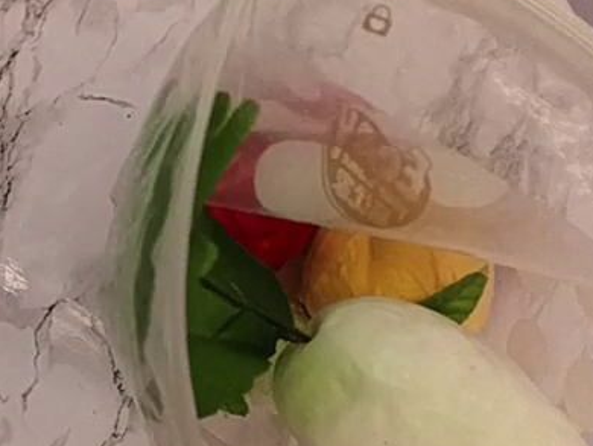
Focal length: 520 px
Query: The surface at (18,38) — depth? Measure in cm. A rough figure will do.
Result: 21
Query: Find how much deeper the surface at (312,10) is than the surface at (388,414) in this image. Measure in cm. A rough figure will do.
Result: 14
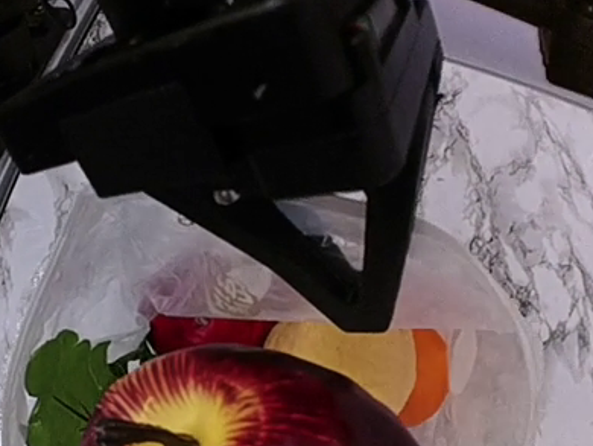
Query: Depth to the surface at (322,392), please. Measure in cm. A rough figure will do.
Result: 8
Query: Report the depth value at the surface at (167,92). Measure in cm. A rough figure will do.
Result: 7
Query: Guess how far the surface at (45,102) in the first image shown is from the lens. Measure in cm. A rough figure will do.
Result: 22
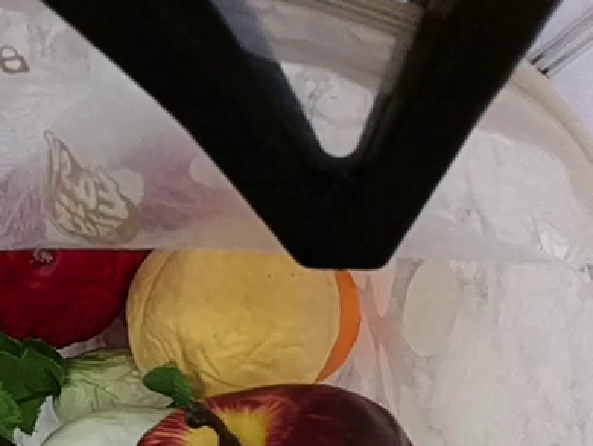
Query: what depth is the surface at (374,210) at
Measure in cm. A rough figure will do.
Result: 7
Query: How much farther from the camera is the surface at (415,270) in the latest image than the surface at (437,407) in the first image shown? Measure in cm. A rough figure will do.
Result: 24
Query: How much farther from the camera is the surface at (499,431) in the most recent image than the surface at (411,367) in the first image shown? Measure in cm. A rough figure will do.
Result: 22
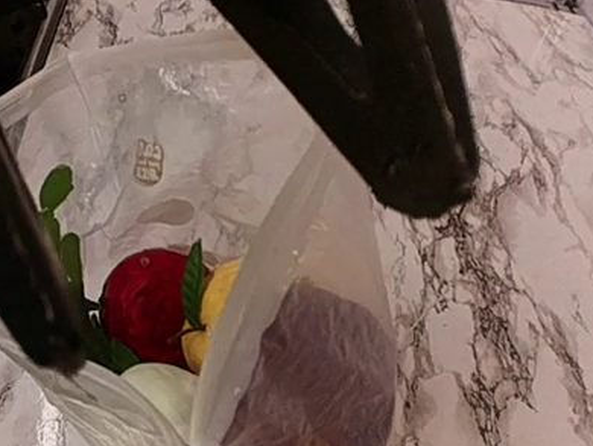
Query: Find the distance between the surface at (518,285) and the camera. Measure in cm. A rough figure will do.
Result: 41
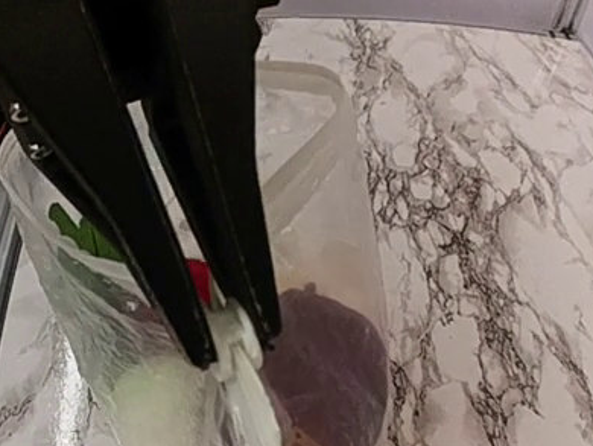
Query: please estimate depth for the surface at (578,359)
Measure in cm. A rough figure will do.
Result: 39
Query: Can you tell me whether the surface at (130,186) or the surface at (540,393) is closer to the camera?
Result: surface at (130,186)
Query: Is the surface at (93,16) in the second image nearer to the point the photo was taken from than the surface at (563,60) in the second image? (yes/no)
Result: no
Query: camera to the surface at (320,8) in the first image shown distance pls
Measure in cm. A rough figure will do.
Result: 28
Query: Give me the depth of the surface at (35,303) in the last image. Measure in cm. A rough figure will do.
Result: 39
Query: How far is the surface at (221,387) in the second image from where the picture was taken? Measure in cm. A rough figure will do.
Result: 8
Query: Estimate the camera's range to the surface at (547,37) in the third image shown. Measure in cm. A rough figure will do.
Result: 64
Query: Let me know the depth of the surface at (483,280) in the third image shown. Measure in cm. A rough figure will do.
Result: 41
